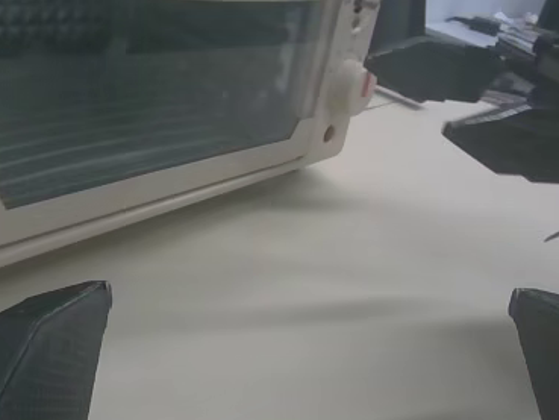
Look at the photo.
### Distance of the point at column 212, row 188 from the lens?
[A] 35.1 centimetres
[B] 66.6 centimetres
A

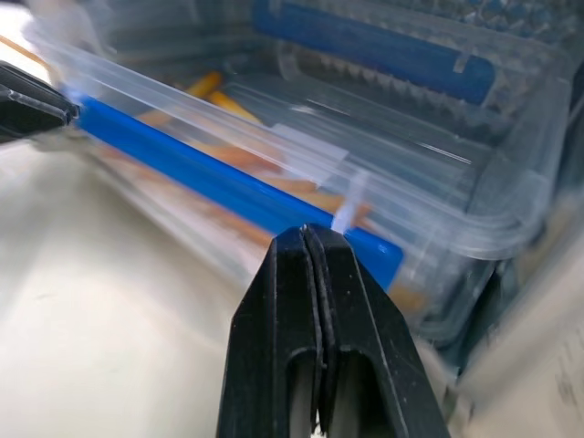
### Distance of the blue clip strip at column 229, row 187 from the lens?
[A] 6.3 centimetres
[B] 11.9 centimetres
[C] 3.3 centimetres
B

